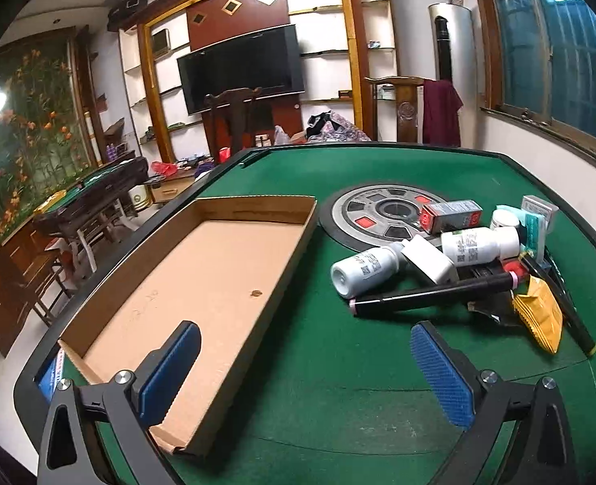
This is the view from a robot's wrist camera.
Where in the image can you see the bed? I can't answer that: there isn't a bed in the photo.
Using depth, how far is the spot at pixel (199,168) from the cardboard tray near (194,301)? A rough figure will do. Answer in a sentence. Measured point to point, the spot at pixel (199,168) and the cardboard tray near (194,301) are 8 ft apart.
